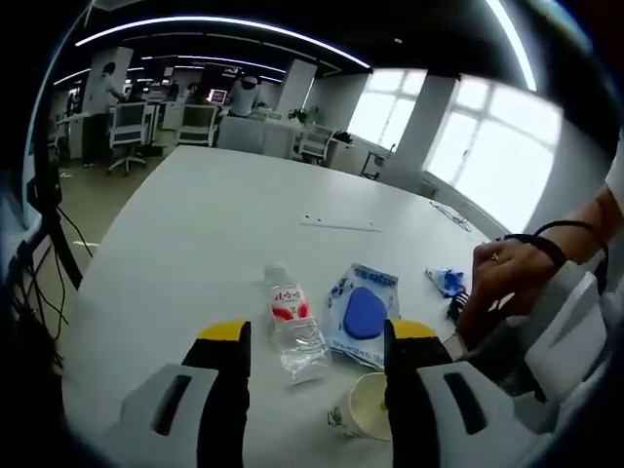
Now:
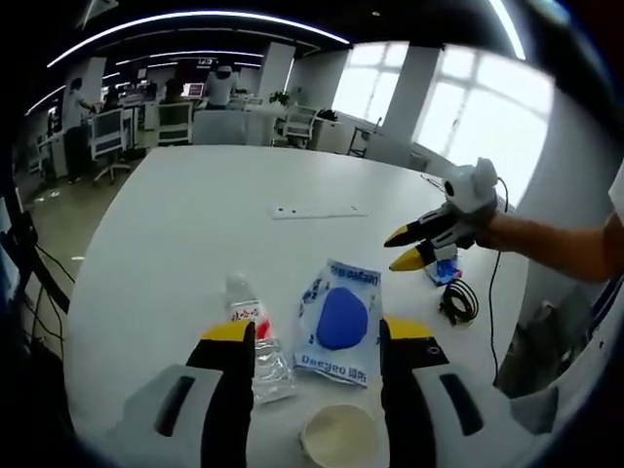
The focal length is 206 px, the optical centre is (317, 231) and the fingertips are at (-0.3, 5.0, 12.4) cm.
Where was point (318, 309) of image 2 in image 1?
[344, 303]
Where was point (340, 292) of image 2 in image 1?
[363, 292]
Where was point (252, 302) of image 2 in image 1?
[293, 286]
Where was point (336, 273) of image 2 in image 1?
[359, 275]
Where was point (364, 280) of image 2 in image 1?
[383, 283]
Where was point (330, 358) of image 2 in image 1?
[357, 345]
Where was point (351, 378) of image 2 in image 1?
[376, 363]
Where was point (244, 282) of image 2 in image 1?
[282, 269]
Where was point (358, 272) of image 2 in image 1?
[378, 275]
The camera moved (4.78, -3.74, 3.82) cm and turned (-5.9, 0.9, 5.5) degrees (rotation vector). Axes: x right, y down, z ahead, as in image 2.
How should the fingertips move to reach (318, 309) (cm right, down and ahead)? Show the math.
Same point in image 1: (344, 303)
Lens distortion: small
With the camera's turn undone = (344, 303) rotated by (5.9, -0.9, -5.5) degrees = (346, 277)
Shift in y = 277 - 309 = -32 px
Pixels from centre = 277 - 231 = 46 px
Depth = (focal length * move down - pixels from centre * move ahead) / shift = (206 * (-3.74) - 46 * 3.82) / (-32) = (-770.44 - 175.72) / (-32) = -946.16 / (-32) = 29.6 cm
Right of the camera ~ 0.1 cm
Down from the camera ~ 11.8 cm
From the fingertips = (right, down, depth) - fingertips = (0.1, 11.8, 29.6) - (-0.3, 5.0, 12.4) = (0.4, 6.8, 17.2) cm
Between the fingers? no
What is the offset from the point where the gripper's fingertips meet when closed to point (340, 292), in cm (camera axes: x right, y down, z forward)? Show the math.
Same point in image 1: (363, 292)
Lens distortion: small
With the camera's turn undone = (363, 292) rotated by (5.9, -0.9, -5.5) degrees = (363, 265)
Shift in y = 265 - 292 = -27 px
Pixels from centre = 265 - 231 = 34 px
Depth = (focal length * move down - pixels from centre * move ahead) / shift = (206 * (-3.74) - 34 * 3.82) / (-27) = (-770.44 - 129.88) / (-27) = -900.32 / (-27) = 33.3 cm
Right of the camera ~ 3.8 cm
Down from the camera ~ 10.3 cm
From the fingertips = (right, down, depth) - fingertips = (3.8, 10.3, 33.3) - (-0.3, 5.0, 12.4) = (4.1, 5.3, 20.9) cm
Between the fingers? no
